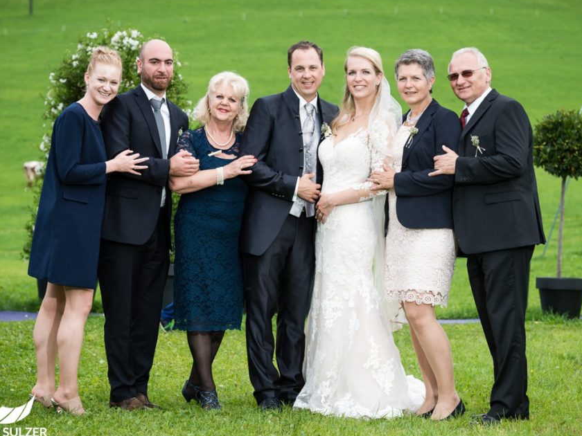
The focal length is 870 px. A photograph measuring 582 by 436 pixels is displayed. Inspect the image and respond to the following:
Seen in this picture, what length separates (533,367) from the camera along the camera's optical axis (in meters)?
8.13

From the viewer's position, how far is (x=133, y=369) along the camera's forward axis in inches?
259

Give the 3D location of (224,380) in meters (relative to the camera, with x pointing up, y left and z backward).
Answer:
(-1.47, 0.60, -7.87)

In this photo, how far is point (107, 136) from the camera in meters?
6.35

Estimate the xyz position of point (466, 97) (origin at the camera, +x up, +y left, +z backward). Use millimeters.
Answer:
(851, -1237, -6067)

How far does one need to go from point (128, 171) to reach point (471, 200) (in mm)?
2410

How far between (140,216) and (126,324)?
80cm

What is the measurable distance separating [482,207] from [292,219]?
1.45 m

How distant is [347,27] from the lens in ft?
167

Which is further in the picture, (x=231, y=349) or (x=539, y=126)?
(x=539, y=126)

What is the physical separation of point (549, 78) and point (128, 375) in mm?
40638

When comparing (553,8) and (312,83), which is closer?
(312,83)

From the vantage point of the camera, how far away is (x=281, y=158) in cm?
654

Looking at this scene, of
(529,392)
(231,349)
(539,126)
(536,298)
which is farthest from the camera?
(536,298)

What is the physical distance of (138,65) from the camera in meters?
6.67

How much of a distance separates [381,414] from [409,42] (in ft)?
145

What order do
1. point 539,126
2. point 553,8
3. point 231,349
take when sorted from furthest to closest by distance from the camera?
point 553,8 > point 539,126 > point 231,349

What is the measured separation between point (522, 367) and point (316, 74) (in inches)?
104

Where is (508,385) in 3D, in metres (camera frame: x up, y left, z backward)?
(-1.14, -1.47, -5.85)

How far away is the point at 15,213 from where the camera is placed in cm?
2883

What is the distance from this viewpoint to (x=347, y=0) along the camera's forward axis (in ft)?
196

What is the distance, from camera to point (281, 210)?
6468 mm

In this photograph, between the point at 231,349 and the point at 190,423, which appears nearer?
the point at 190,423
